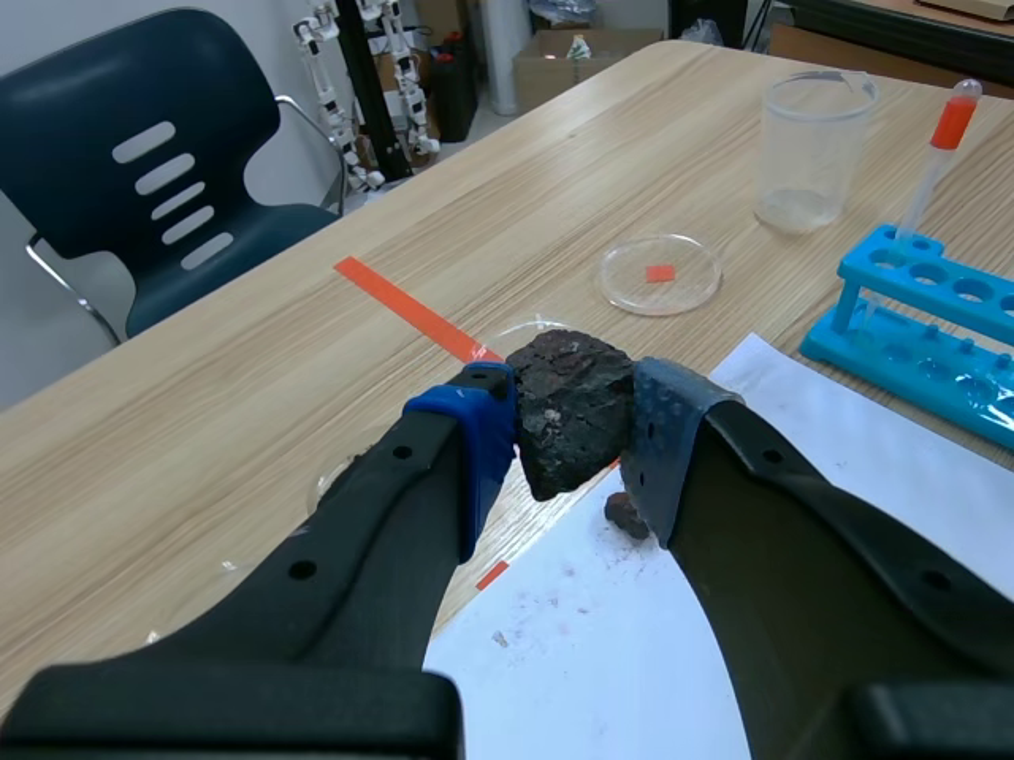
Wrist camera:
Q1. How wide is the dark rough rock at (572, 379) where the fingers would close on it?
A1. About 1.1 inches

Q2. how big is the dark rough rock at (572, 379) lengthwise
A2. About 1.5 inches

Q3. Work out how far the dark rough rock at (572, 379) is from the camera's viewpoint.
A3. About 5.8 inches

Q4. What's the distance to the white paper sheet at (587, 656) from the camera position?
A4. About 11.4 inches

